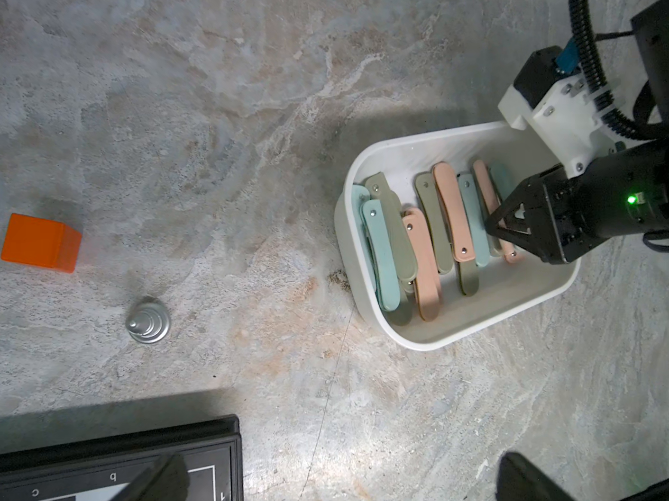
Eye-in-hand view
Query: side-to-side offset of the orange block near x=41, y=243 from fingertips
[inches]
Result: 7.5 in left.
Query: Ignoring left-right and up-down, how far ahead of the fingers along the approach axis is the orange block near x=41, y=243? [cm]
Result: 13.2 cm.
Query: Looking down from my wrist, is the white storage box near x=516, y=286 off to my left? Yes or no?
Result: No.
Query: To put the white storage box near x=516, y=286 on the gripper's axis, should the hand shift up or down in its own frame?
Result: Down.
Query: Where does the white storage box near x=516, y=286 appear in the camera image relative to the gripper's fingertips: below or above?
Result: Above.
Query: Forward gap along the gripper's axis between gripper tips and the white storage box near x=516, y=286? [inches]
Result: 9.3 in.
